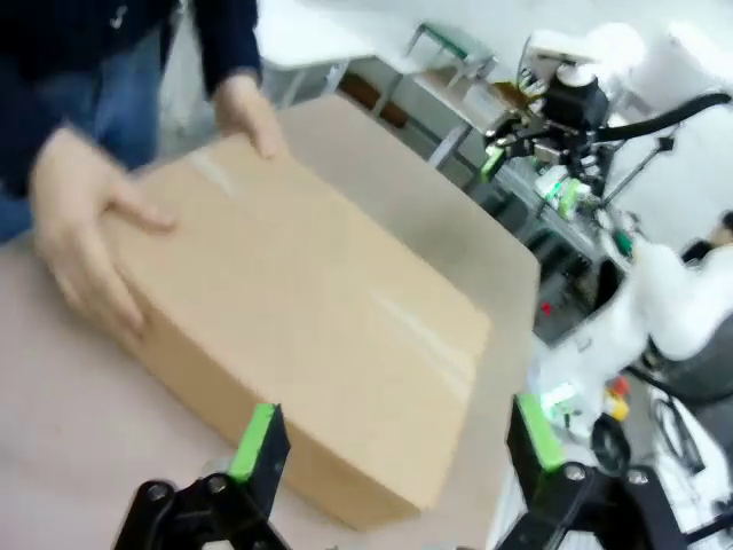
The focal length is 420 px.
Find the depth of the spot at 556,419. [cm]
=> 75.7 centimetres
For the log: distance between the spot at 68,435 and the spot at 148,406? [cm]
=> 7.8 centimetres
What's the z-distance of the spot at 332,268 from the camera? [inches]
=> 14.9 inches
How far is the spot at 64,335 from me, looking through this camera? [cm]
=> 30.4 centimetres
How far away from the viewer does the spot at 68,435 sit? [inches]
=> 10.2 inches
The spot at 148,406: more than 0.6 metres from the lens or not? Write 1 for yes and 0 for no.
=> 0
